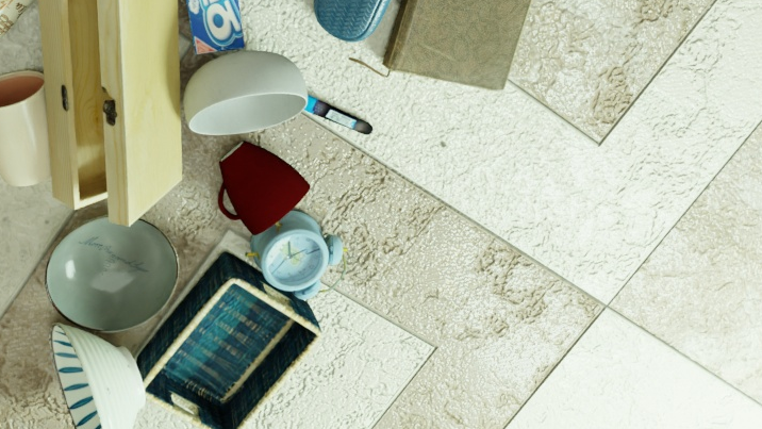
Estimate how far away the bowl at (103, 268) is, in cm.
112.2
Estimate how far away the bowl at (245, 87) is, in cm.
105.3
